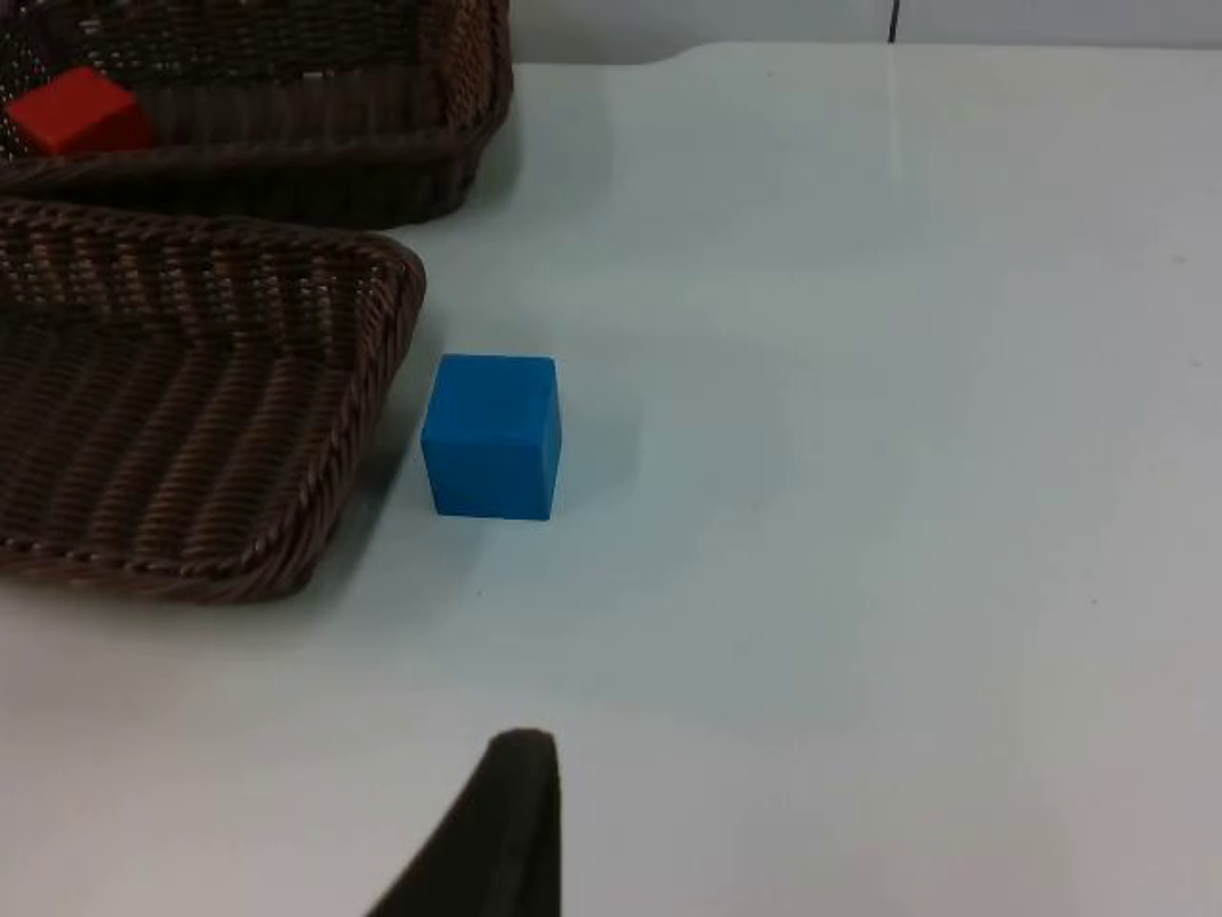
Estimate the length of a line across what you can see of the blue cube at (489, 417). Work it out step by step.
Physical span: about 6.8 cm
Edge pixels: (488, 517), (491, 357)
Span in pixels = sqrt((491 - 488)^2 + (517 - 357)^2) = 160 px
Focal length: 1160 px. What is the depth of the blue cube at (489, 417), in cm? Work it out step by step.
Depth = focal length * physical span / span in pixels = 1160 * 6.8 / 160 = 49.3 cm
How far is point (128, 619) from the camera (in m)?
0.47
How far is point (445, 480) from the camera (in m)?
0.48
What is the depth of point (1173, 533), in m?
0.47
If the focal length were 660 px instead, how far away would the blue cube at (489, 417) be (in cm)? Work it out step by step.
Depth = focal length * physical span / span in pixels = 660 * 6.8 / 160 = 28.1 cm
